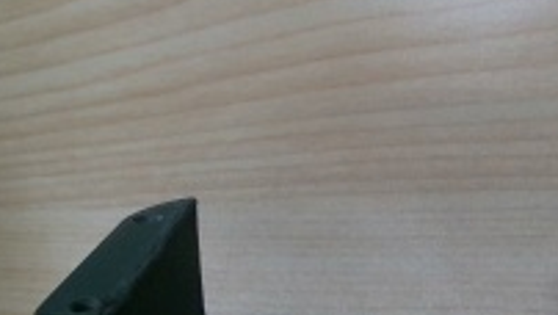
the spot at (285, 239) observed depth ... 5 in.
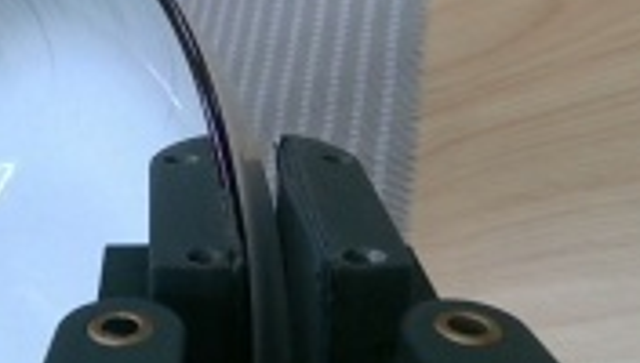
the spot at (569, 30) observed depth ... 10 in.
